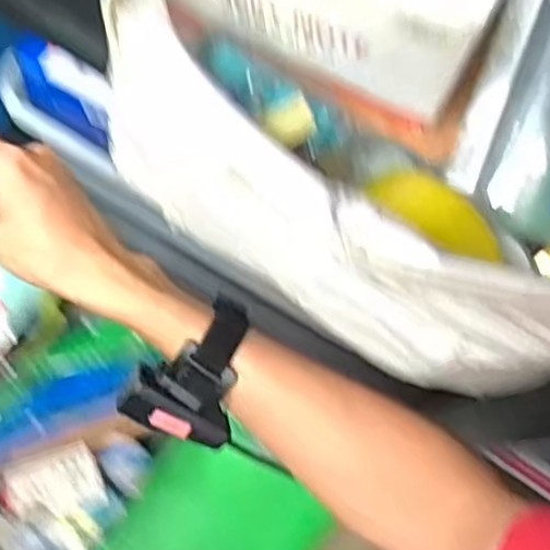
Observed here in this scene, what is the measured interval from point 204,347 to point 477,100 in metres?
0.195

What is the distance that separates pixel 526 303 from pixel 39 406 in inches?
37.90

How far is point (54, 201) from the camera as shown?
42.2cm

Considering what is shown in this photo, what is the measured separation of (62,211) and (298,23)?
0.561 ft

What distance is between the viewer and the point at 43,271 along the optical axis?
1.406 feet

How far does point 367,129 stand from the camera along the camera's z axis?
16.34 inches

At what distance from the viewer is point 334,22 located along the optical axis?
14.01 inches

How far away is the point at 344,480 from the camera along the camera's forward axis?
41.7 cm

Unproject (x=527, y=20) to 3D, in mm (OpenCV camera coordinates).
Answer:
(120, -122, 362)

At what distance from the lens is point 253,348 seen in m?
0.429

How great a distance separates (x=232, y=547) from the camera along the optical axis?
4.354ft

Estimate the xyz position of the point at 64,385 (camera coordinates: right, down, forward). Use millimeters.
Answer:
(-329, 173, 1168)

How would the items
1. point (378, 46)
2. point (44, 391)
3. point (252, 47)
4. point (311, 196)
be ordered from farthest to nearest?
point (44, 391) > point (252, 47) > point (378, 46) > point (311, 196)

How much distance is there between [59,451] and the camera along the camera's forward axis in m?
1.122

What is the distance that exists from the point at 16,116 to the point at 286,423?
19.75 inches

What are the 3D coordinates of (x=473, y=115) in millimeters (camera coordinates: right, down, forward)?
(100, -82, 389)

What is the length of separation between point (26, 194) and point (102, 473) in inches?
32.25

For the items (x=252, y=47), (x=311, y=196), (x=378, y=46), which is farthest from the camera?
(x=252, y=47)

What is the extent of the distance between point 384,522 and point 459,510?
40 millimetres

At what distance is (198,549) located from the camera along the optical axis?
1.322m

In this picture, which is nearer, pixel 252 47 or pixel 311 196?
pixel 311 196

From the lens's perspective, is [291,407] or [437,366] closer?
[437,366]

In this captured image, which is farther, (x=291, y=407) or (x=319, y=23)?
(x=291, y=407)
